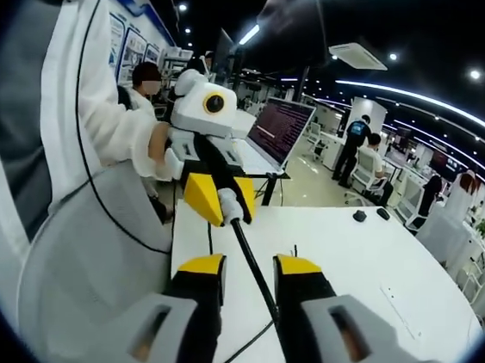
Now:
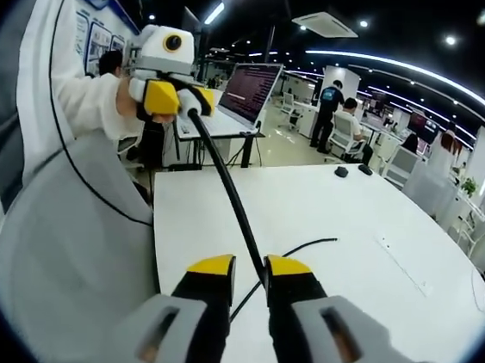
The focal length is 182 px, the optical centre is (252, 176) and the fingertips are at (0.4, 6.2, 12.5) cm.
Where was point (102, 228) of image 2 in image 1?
[123, 255]
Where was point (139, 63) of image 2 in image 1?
[177, 121]
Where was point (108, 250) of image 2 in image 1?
[127, 277]
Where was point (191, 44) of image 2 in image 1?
[233, 105]
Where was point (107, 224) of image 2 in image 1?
[128, 253]
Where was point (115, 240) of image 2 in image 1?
[134, 268]
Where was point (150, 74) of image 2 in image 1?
[187, 135]
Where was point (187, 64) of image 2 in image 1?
[226, 127]
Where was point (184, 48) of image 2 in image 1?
[225, 111]
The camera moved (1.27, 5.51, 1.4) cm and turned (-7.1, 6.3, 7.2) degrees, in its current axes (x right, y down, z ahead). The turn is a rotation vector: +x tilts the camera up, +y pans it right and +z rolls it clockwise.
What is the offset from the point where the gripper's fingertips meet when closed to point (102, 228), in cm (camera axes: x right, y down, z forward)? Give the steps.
Match in image 1: (123, 255)
Lens distortion: too large to triangulate
Estimated depth ≈ 20.5 cm
Right of the camera ≈ -23.6 cm
Down from the camera ≈ 8.3 cm
From the fingertips = (right, down, depth) - fingertips = (-23.6, 8.3, 20.5) - (0.4, 6.2, 12.5) = (-24.0, 2.1, 8.0) cm
Would closing now pinch that exact spot? no
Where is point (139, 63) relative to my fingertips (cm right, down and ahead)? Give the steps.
Match in image 1: (177, 121)
Lens distortion: too large to triangulate
Estimated depth ≈ 16.5 cm
Right of the camera ≈ -14.4 cm
Down from the camera ≈ -14.4 cm
From the fingertips = (right, down, depth) - fingertips = (-14.4, -14.4, 16.5) - (0.4, 6.2, 12.5) = (-14.8, -20.6, 4.0) cm
Would closing now pinch that exact spot? no
